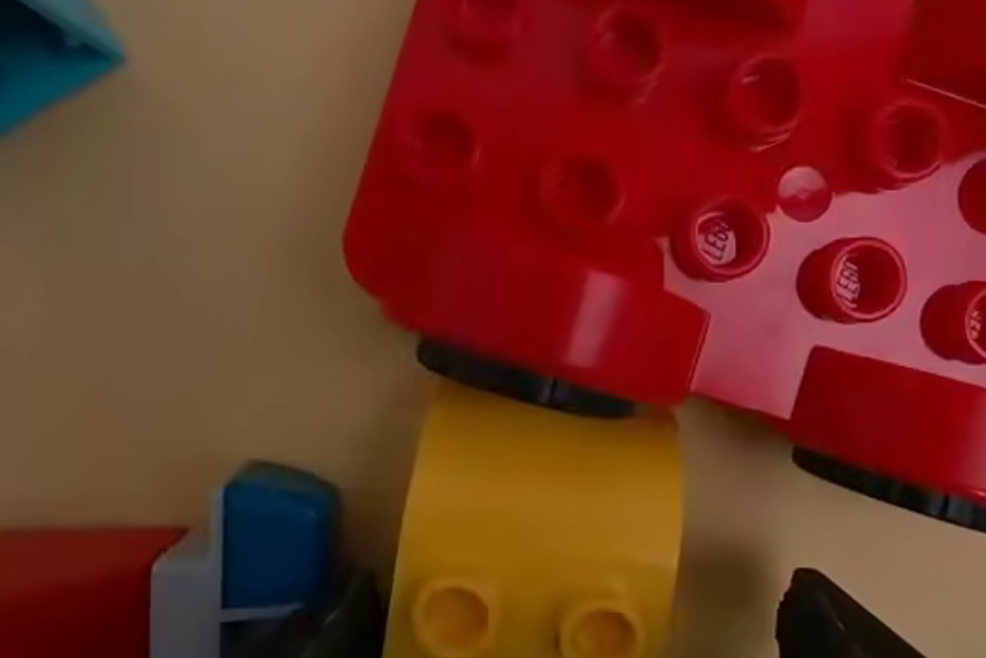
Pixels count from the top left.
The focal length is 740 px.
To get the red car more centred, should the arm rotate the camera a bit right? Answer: Yes.
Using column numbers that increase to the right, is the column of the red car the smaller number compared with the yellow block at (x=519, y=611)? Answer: No.
